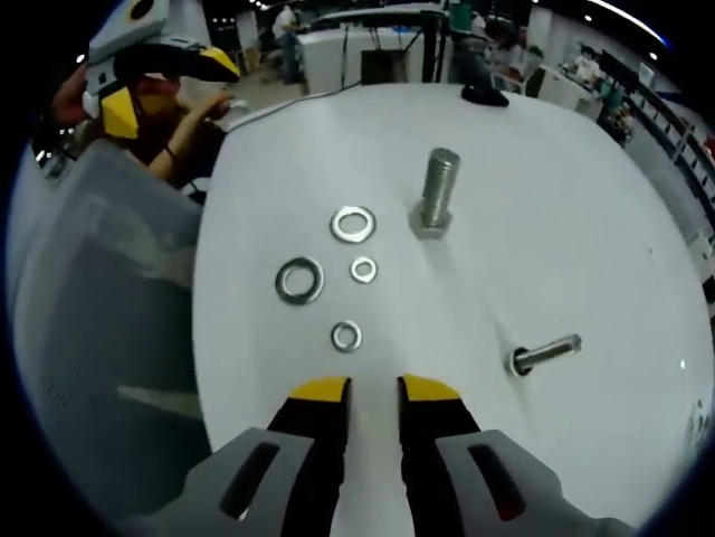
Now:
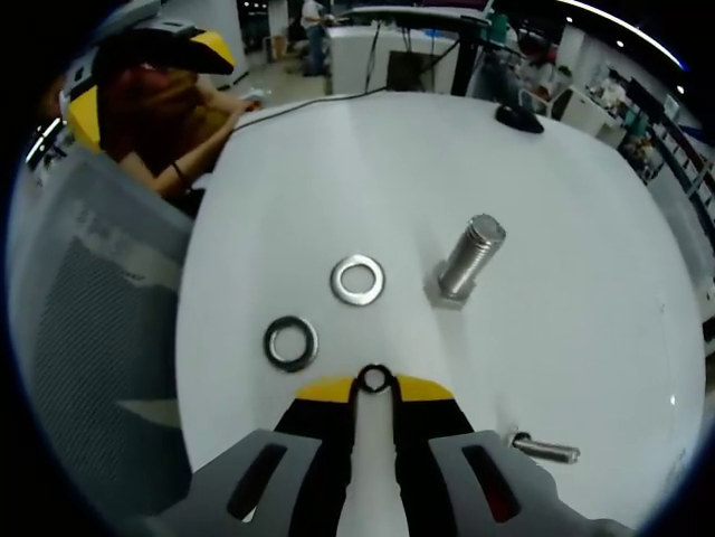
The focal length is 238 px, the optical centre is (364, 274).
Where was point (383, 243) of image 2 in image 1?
[371, 196]
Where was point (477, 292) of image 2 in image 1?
[455, 224]
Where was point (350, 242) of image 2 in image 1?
[341, 198]
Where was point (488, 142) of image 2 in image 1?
[456, 117]
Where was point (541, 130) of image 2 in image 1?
[506, 103]
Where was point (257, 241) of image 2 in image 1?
[263, 209]
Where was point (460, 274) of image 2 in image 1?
[435, 203]
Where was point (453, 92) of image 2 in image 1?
[423, 81]
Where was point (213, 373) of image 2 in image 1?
[229, 321]
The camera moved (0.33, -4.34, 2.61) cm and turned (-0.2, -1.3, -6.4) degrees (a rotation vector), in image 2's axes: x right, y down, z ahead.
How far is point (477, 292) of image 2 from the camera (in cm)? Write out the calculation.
Match in image 1: (455, 224)
Lens distortion: too large to triangulate
Depth by eye ≈ 15.1 cm
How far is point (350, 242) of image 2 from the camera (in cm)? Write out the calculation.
Match in image 1: (341, 198)
Lens distortion: small
With the camera's turn undone = (341, 198) rotated by (0.2, 1.3, 6.4) degrees = (355, 195)
Parallax in y = 195 - 242 = -47 px
Pixels from centre = 195 - 274 = -79 px
Depth = (focal length · move down - pixels from centre · move ahead) / parallax = (238 · (-4.34) - (-79) · 2.61) / (-47) = (-1032.92 - (-206.19)) / (-47) = -826.73 / (-47) = 17.6 cm
